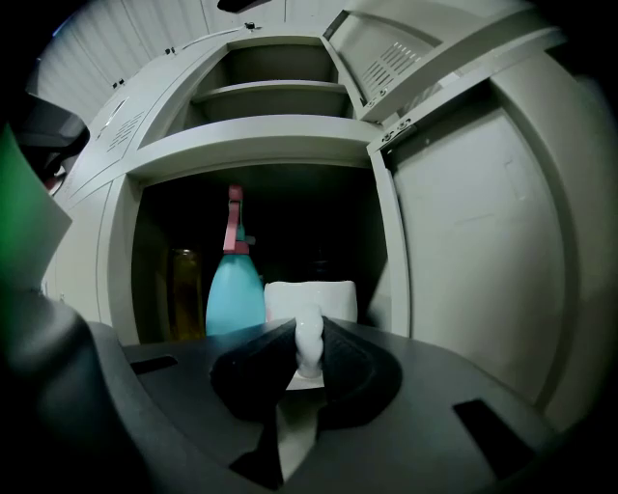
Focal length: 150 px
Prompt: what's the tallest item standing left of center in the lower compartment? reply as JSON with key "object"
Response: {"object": "light blue spray bottle with a pink trigger head"}

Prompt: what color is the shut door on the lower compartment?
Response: It's open, not shut; it's light grey.

Prompt: is the smooth blue spray bottle seen at x=236, y=290 further away than 4 inches from cam
Reply YES or NO.
Response: YES

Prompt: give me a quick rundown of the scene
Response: The gripper is facing a light grey metal locker with its upper and lower doors swung open. The lower compartment holds a few items, including a blue bottle, an amber container and something white, while the shelved compartment above looks empty.

Prompt: Find the distance between the grey sheet-metal locker seen at x=261, y=144 and the camera. Answer in inches.
Response: 3.8 inches

